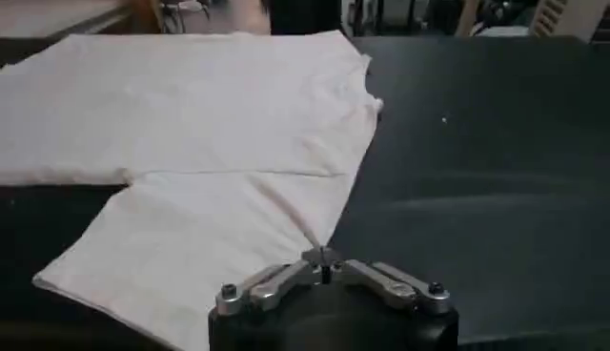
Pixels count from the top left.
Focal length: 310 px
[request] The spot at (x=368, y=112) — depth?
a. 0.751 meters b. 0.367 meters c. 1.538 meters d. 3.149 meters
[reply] b
